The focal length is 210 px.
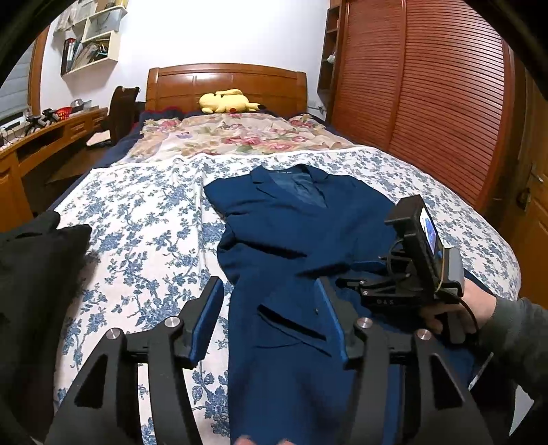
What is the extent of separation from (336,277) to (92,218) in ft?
1.582

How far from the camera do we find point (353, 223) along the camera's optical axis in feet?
1.278

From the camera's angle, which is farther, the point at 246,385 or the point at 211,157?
the point at 211,157

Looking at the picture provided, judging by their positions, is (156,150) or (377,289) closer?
(377,289)

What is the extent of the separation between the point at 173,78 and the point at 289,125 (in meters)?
0.990

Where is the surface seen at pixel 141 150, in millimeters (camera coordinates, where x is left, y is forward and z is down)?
(526, 726, -338)

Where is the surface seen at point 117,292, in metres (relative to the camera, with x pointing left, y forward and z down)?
(0.202, 0.224, 0.082)

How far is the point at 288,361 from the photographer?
0.554 feet

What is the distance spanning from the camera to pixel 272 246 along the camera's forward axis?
0.302m

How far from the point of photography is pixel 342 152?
0.786m

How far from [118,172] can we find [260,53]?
1541 millimetres

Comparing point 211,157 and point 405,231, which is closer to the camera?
point 405,231

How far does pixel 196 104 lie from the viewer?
134.7cm

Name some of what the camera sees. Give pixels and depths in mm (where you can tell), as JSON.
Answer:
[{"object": "navy blue suit jacket", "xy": [291, 233], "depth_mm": 330}, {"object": "black garment", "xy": [31, 274]}, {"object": "slatted wooden wardrobe", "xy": [428, 103], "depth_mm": 644}, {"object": "yellow plush toy", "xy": [226, 101], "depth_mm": 1278}, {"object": "blue floral sheet", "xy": [137, 223], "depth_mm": 343}]

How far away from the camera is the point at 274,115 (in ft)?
4.608

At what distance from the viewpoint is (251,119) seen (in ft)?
4.127

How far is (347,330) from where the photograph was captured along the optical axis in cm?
7.2

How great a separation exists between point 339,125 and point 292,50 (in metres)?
0.830
